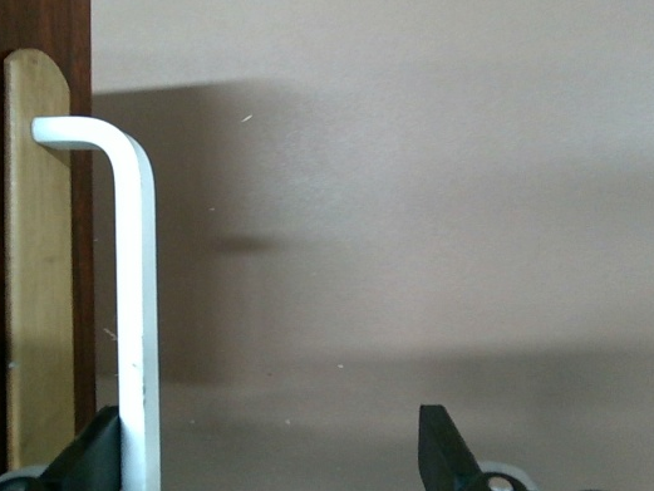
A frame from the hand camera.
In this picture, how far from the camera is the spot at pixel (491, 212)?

10.7 inches

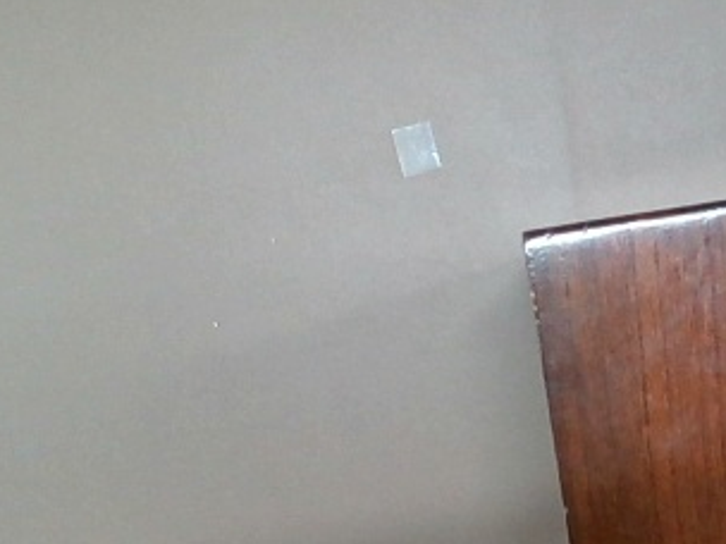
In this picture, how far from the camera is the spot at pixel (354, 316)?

23.0 inches

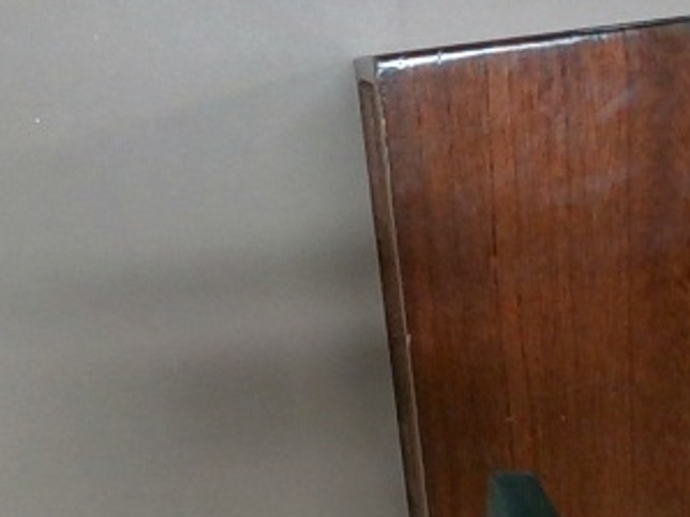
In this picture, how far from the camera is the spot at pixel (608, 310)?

14.4 inches

